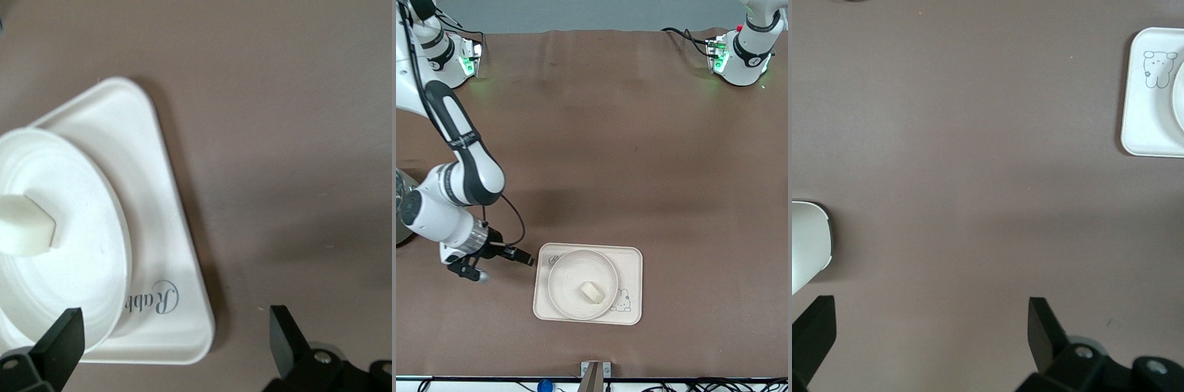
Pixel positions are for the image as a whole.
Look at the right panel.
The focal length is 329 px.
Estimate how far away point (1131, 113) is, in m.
0.587
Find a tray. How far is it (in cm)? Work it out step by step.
Position in the image: (1145, 113)
Opposite edges: (1171, 28), (1171, 157)
Apparent span = 157 − 28 = 129 px
True span ≈ 22.5 cm
Depth = focal length × true span ÷ apparent span = 329 × 22.5 ÷ 129 = 57.4 cm
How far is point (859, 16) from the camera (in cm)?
56.6
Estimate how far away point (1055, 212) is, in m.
0.616
